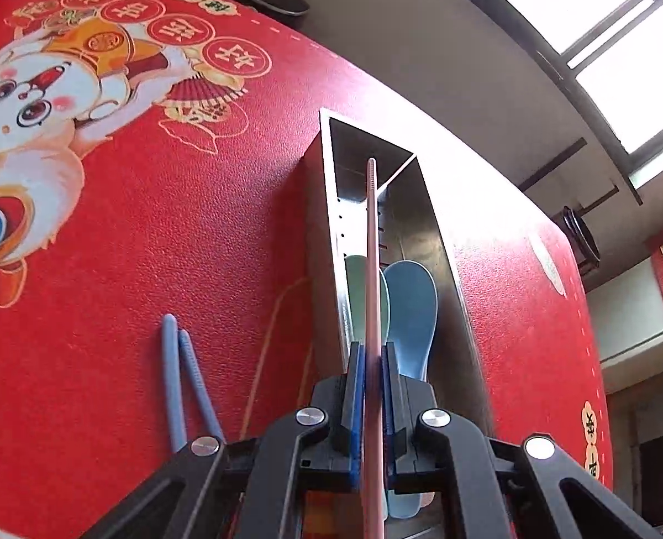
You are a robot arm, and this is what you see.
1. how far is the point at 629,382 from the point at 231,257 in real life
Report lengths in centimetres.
Estimated: 212.2 centimetres.
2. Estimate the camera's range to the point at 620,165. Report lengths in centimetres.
Estimated at 103.1 centimetres.
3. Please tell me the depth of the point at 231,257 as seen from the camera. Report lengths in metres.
I'd estimate 0.184 metres.
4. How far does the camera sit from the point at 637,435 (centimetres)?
Maybe 163.2 centimetres.
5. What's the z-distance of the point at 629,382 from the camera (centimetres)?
The depth is 128.1 centimetres.
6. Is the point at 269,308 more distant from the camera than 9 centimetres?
yes
